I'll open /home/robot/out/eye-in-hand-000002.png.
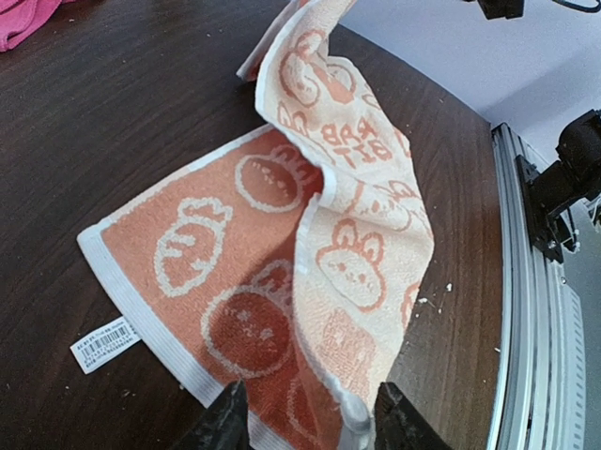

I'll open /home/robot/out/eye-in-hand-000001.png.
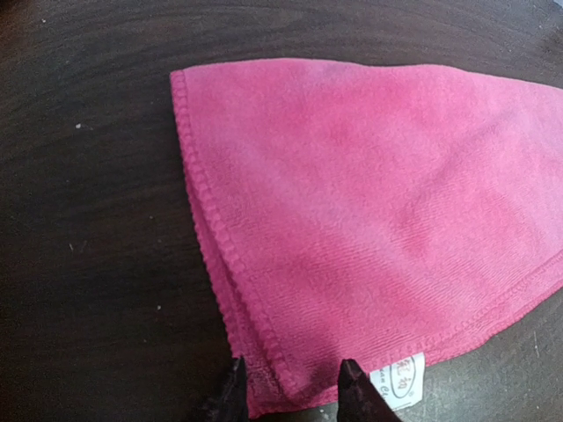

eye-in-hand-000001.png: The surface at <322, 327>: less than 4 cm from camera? Nope
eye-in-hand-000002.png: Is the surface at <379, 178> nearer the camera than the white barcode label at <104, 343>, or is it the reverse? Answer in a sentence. Comparing how far the surface at <379, 178> and the white barcode label at <104, 343> are from the camera, the nearer is the white barcode label at <104, 343>.
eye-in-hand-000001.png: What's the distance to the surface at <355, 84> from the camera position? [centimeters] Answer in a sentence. The surface at <355, 84> appears at a camera distance of 12.4 cm.
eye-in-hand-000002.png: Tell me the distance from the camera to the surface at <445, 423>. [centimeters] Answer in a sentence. From the lens, the surface at <445, 423> is about 16.4 cm away.
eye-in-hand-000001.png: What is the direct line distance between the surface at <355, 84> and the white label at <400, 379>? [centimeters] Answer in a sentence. In the real scene, the surface at <355, 84> and the white label at <400, 379> are separated by 13.0 cm, point to point.
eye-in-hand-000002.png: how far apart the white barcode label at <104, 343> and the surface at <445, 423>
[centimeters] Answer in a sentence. The actual distance between the white barcode label at <104, 343> and the surface at <445, 423> is close to 20.1 cm.
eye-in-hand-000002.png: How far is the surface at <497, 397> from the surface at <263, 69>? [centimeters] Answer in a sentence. Going straight from the surface at <497, 397> to the surface at <263, 69> covers 29.2 cm.
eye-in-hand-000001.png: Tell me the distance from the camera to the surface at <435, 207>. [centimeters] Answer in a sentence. The camera is separated from the surface at <435, 207> by 12.2 cm.
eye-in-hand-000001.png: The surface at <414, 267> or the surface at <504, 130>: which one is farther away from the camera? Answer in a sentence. Of the surface at <414, 267> and the surface at <504, 130>, the one with the larger depth is the surface at <504, 130>.
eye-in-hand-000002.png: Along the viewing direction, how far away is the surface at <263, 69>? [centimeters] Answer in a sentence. The distance from the camera to the surface at <263, 69> is 19.5 cm.
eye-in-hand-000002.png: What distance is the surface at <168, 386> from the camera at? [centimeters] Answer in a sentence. Measured from the camera, the surface at <168, 386> is 12.7 cm away.
